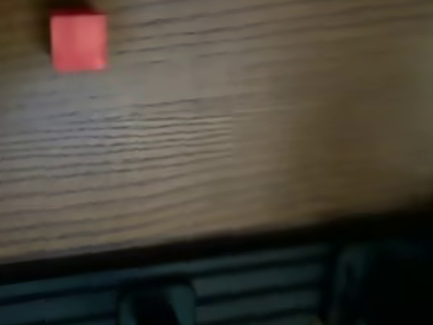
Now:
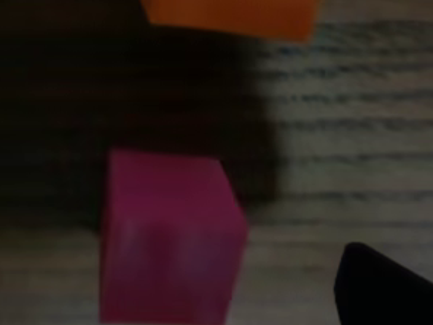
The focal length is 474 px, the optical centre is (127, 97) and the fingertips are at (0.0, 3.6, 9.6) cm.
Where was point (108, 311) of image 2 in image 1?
[57, 66]
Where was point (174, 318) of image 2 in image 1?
[85, 66]
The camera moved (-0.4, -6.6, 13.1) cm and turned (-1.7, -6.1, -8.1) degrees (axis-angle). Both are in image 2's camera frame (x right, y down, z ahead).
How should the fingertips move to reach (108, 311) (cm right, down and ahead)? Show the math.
In image 1: (57, 66)
Lens distortion: small
Without the rotation = (57, 66) rotated by (1.7, 6.1, 8.1) degrees = (114, 46)
Parallax in y = 46 - 311 = -265 px
Pixels from centre = 46 - 97 = -51 px
Depth = (focal length * move down - pixels from centre * move ahead) / parallax = (474 * (-6.6) - (-51) * 13.1) / (-265) = (-3128.4 - (-668.1)) / (-265) = -2460.3 / (-265) = 9.3 cm
Right of the camera = (x - centre x) * depth / focal length = (108 - 127) * 9.3 / 474 = -0.4 cm
Down from the camera = (y - centre y) * depth / focal length = (311 - 97) * 9.3 / 474 = 4.2 cm
From the fingertips = (right, down, depth) - fingertips = (-0.4, 4.2, 9.3) - (0.0, 3.6, 9.6) = (-0.4, 0.6, -0.3) cm
Would closing now pinch that exact spot? yes
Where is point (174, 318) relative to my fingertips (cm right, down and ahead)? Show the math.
In image 1: (85, 66)
Lens distortion: small
Without the rotation = (85, 66) rotated by (1.7, 6.1, 8.1) degrees = (141, 50)
Parallax in y = 50 - 318 = -268 px
Pixels from centre = 50 - 97 = -47 px
Depth = (focal length * move down - pixels from centre * move ahead) / parallax = (474 * (-6.6) - (-47) * 13.1) / (-268) = (-3128.4 - (-615.7)) / (-268) = -2512.7 / (-268) = 9.4 cm
Right of the camera = (x - centre x) * depth / focal length = (174 - 127) * 9.4 / 474 = 0.9 cm
Down from the camera = (y - centre y) * depth / focal length = (318 - 97) * 9.4 / 474 = 4.4 cm
From the fingertips = (right, down, depth) - fingertips = (0.9, 4.4, 9.4) - (0.0, 3.6, 9.6) = (0.9, 0.8, -0.2) cm
Would closing now pinch that exact spot? yes
